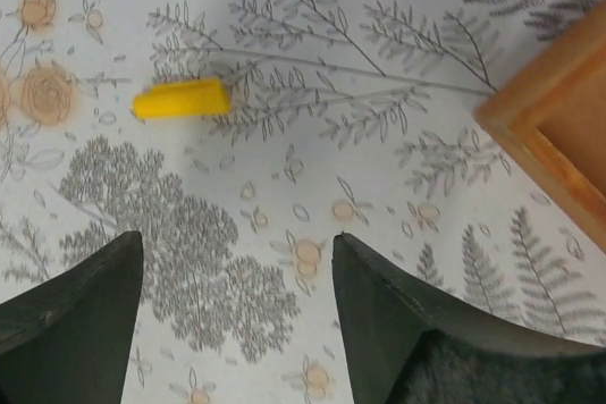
For the yellow cap at [196, 97] to be kept by the crop, which half of the frame should be trimmed off, right or left?
1) left
2) right
2
Turning the image 90 degrees clockwise, in which half would the yellow cap at [196, 97] land, top or bottom?
1) top
2) bottom
1
